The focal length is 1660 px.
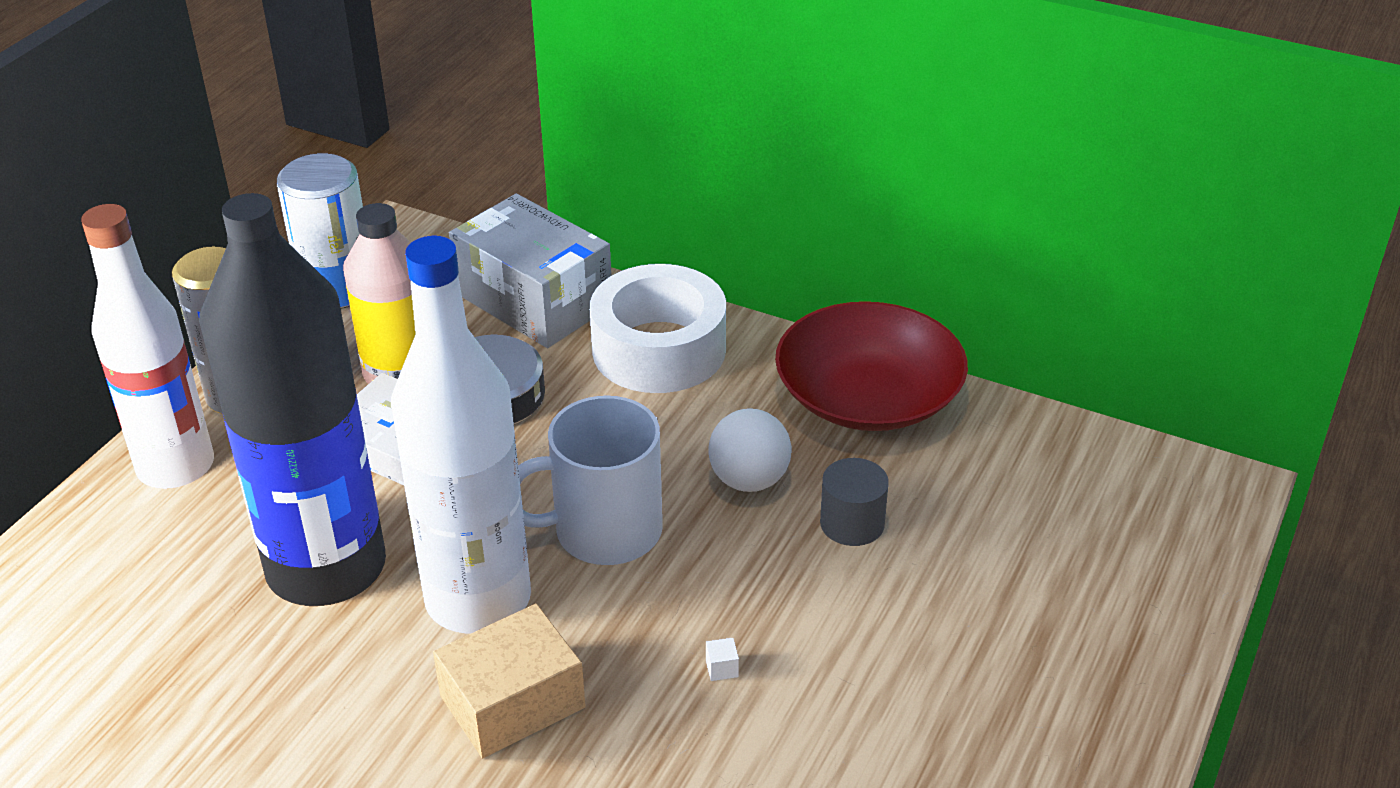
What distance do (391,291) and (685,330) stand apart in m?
0.235

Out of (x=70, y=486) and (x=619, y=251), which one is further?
(x=619, y=251)

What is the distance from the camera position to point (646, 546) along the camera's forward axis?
1216 millimetres

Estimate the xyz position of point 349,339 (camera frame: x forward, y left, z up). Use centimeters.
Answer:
(141.3, 29.8, 4.6)

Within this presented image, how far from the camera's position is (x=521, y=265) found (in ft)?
4.520

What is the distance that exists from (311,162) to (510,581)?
455 mm

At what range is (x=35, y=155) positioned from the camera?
1.442 meters

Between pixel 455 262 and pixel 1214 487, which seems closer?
pixel 455 262

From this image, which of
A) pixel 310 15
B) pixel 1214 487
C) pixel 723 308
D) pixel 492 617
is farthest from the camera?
pixel 310 15

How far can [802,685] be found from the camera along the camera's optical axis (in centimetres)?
112.5

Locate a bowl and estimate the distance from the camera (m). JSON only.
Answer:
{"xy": [871, 365], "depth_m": 1.375}

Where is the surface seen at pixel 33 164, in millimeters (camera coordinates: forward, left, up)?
(1443, 578, 199)

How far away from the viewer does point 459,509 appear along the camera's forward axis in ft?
3.554

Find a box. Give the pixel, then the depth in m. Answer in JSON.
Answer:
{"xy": [509, 679], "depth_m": 1.070}

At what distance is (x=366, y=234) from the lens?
4.198 feet

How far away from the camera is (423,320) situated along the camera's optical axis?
39.88 inches

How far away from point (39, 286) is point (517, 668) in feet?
2.255

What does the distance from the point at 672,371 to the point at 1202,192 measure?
0.531m

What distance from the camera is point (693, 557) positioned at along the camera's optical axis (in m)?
1.216
